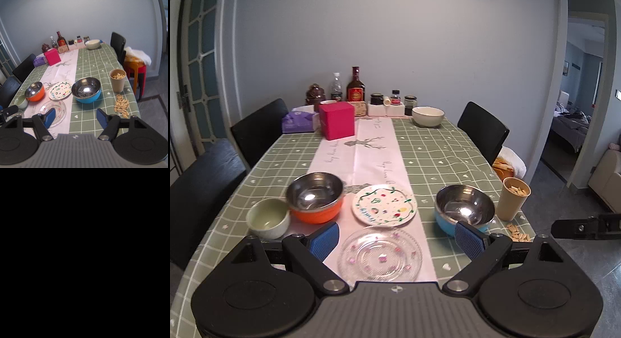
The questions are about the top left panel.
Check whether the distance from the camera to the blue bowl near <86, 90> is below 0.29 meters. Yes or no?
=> no
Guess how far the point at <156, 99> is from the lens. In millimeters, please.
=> about 1087 millimeters
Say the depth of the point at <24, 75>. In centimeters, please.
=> about 84.3 centimeters
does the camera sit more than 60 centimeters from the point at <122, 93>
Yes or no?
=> no
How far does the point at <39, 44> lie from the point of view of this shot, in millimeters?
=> about 1101 millimeters
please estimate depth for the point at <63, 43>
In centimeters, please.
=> about 105.0 centimeters
